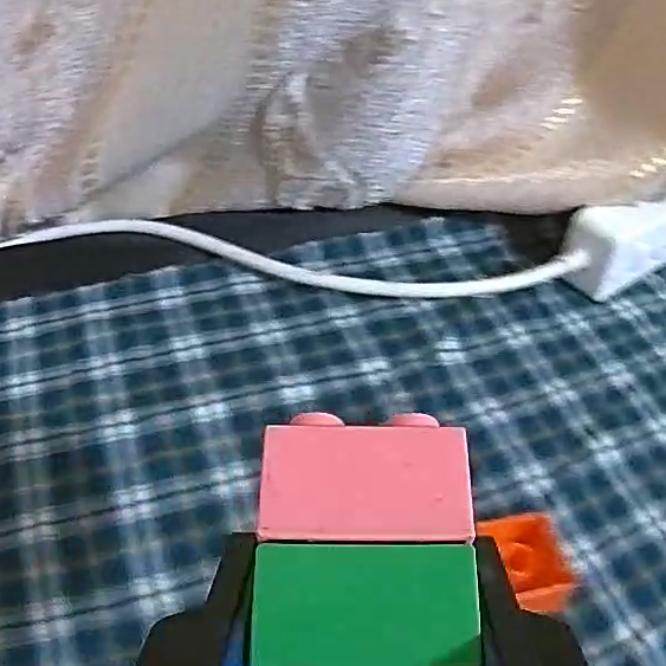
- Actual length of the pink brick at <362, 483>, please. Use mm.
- 31 mm
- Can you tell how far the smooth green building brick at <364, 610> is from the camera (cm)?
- 9.5 cm
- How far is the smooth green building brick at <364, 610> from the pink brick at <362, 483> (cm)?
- 2.0 cm
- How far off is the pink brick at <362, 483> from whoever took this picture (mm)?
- 106 mm
